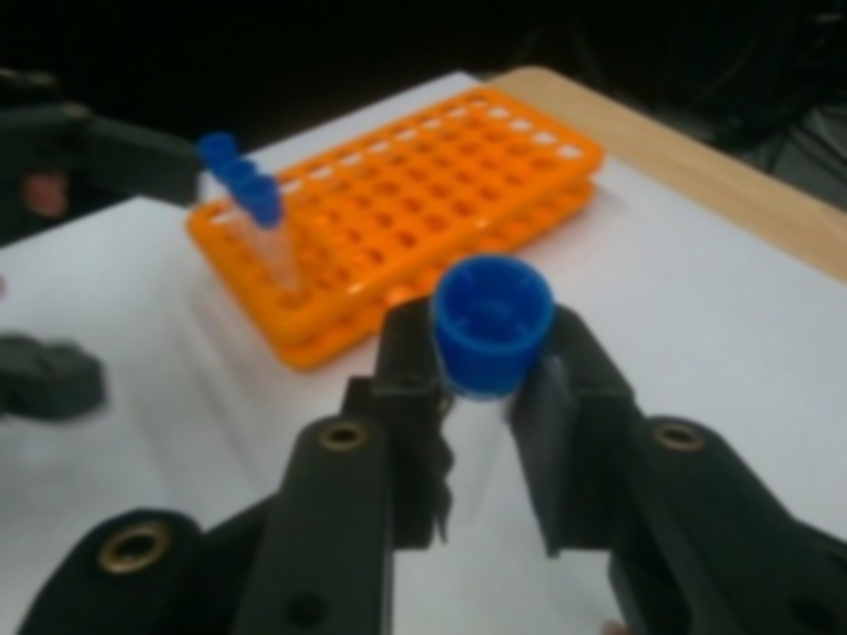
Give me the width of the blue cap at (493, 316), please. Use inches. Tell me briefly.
The blue cap at (493, 316): about 0.6 inches.

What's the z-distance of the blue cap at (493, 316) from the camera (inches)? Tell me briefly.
Looks like 3.5 inches.

